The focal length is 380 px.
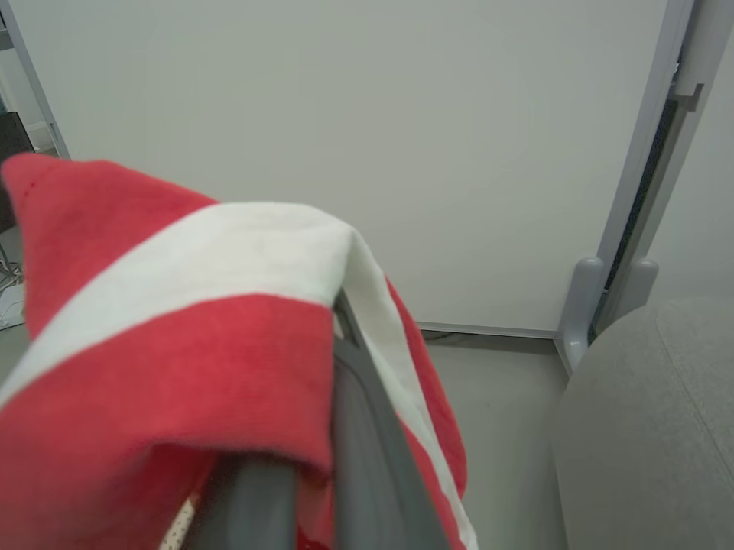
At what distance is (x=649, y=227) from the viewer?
2.002 ft

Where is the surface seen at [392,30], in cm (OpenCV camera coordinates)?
(3.4, -32.8, 50.0)

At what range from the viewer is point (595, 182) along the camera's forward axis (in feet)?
1.908

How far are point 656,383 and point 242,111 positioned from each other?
618 mm

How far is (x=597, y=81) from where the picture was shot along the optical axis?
508mm

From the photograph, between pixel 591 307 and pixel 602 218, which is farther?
pixel 591 307

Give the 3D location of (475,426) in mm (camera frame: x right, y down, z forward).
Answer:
(183, 260, 666)

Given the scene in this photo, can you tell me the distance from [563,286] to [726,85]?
340mm

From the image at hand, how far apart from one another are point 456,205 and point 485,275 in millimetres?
148

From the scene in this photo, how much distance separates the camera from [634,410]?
33.9 centimetres

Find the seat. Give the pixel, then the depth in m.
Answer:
(690, 421), 0.295 m

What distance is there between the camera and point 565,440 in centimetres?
46.3

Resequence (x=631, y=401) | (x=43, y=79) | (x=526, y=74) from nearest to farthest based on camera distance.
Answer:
(x=631, y=401), (x=526, y=74), (x=43, y=79)

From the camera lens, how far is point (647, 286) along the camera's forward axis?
66.4 cm

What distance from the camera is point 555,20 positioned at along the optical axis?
476 millimetres

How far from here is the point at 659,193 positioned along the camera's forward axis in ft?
1.900

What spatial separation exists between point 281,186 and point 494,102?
1.157 feet

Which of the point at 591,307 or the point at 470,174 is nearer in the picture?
the point at 470,174
